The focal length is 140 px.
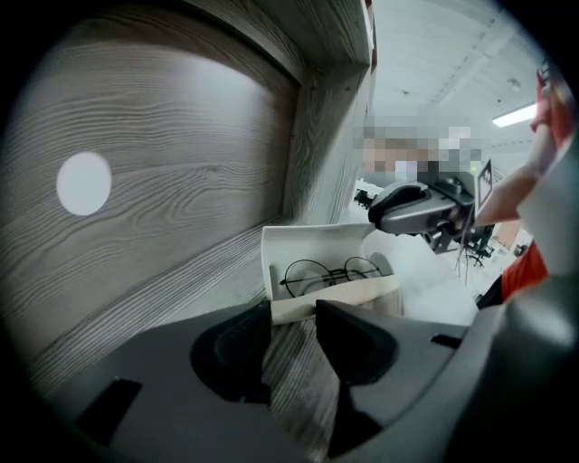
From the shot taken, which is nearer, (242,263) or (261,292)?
(261,292)

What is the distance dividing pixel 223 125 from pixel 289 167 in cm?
16.2

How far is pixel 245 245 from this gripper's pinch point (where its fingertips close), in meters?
0.121

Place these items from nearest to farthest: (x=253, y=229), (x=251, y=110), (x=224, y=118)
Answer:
(x=224, y=118), (x=251, y=110), (x=253, y=229)

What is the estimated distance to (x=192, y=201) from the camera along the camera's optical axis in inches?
5.35

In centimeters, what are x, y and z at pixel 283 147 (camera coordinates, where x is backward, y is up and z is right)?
(-24.2, 16.5, -1.3)

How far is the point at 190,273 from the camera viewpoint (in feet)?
0.447

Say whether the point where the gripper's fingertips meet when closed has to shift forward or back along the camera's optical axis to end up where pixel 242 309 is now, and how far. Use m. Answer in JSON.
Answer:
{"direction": "back", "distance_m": 0.035}

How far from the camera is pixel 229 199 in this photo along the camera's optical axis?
0.603ft

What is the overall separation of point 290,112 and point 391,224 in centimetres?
26.3

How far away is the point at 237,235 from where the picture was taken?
21.8cm

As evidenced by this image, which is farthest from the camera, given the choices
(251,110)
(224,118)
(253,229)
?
(253,229)

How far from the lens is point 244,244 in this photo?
7.90 inches

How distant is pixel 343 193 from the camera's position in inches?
9.41

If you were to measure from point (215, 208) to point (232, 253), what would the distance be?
6.6 centimetres

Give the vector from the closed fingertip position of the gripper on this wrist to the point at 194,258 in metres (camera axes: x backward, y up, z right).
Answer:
(-0.047, 0.018, -0.135)

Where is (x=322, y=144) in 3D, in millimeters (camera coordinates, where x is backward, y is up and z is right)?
(-223, 162, 60)

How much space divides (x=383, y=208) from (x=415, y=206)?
0.132 feet

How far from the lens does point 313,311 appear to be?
10.2 cm

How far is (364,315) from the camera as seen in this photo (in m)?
0.062

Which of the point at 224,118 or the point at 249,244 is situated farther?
the point at 249,244

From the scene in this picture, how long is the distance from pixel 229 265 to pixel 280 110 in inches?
10.37

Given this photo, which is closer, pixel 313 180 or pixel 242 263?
pixel 242 263

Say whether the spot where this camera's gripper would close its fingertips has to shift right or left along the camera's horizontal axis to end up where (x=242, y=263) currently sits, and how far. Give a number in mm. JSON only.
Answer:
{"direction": "left", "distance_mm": 70}

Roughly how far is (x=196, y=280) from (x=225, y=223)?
0.302 feet

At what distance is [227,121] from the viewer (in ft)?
0.428

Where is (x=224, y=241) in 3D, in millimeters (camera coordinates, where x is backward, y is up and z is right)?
(-197, -16, -100)
